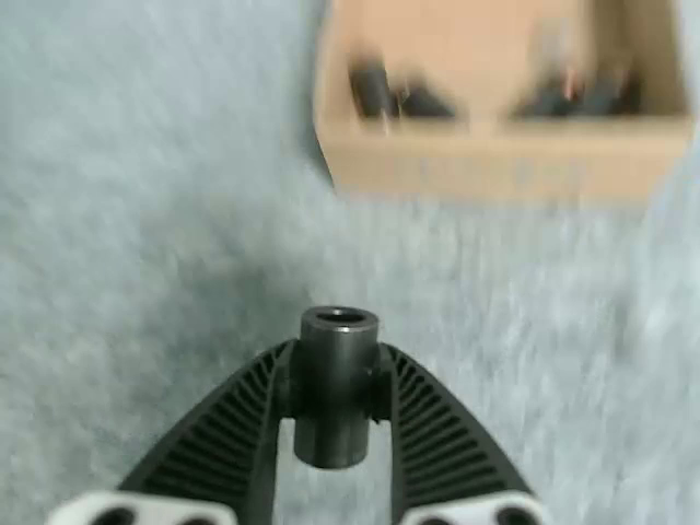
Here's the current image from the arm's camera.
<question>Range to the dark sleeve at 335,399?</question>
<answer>The depth is 0.111m.</answer>
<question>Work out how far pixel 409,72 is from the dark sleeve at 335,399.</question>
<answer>My estimate is 0.220m.</answer>
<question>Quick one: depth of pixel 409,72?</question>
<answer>Depth: 0.280m.</answer>
